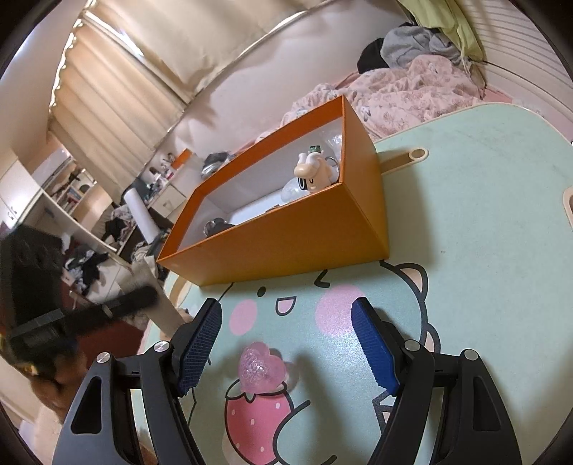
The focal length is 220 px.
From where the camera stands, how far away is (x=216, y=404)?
0.465ft

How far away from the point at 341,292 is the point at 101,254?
223.9 cm

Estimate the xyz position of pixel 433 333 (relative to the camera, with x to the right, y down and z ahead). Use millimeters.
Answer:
(75, 46, 87)

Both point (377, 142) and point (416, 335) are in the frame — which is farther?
point (377, 142)

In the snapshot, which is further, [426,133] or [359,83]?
[359,83]

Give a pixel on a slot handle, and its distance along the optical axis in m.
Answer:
[405,159], 0.165 m

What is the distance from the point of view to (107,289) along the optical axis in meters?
1.465

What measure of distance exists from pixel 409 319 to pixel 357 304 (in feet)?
0.105

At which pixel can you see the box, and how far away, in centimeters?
[287, 247], 14.2 centimeters

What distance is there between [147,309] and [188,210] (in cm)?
19.1

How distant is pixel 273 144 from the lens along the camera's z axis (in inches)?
8.53

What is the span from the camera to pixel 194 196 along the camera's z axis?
0.969 ft

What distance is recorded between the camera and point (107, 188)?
1.776 m

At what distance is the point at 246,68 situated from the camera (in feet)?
3.481

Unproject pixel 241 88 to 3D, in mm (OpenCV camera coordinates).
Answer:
(-299, -1029, 1182)

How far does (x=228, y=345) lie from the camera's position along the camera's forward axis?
0.176 m

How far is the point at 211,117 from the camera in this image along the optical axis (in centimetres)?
136.3

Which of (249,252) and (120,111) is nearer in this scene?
(249,252)

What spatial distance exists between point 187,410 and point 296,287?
0.551 ft
